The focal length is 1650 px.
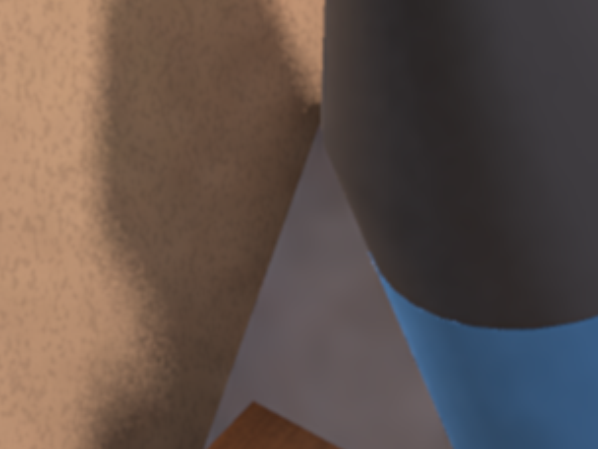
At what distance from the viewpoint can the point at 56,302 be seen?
1.133 ft

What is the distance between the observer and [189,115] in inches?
15.98

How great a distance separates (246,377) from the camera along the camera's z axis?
0.416 m

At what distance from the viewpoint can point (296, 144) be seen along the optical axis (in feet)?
1.523

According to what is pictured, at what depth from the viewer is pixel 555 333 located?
23.7 cm

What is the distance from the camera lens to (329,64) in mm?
234
